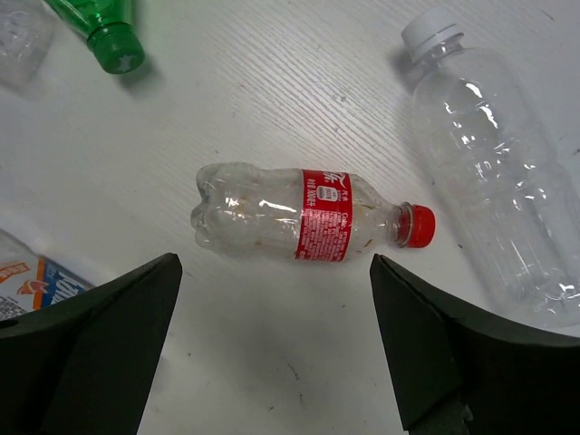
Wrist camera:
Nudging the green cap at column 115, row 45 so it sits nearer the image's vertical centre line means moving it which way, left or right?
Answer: right
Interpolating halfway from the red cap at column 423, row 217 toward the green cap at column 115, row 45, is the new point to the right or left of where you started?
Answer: left
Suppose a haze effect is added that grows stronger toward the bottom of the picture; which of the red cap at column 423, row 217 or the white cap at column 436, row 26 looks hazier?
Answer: the red cap
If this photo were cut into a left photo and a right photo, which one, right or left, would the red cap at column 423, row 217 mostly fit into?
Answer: right
